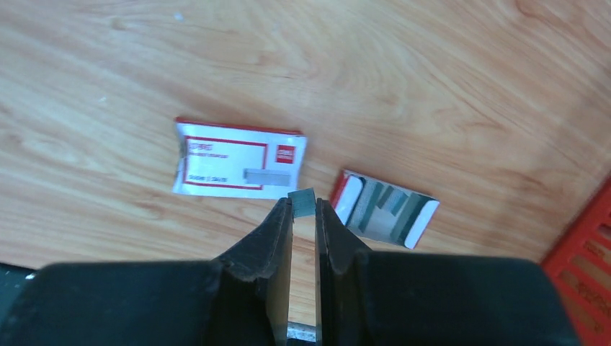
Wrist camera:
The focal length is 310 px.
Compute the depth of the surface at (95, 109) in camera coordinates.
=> 15.4 centimetres or so.
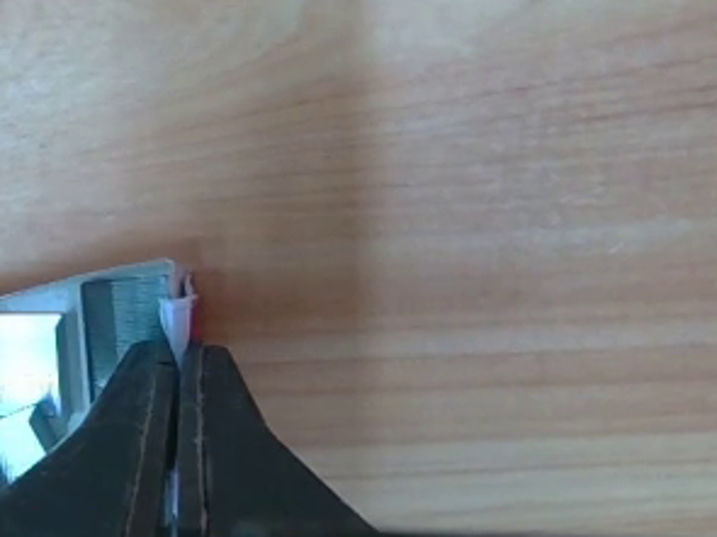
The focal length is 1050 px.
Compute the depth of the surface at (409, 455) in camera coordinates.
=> 15.8 centimetres or so.
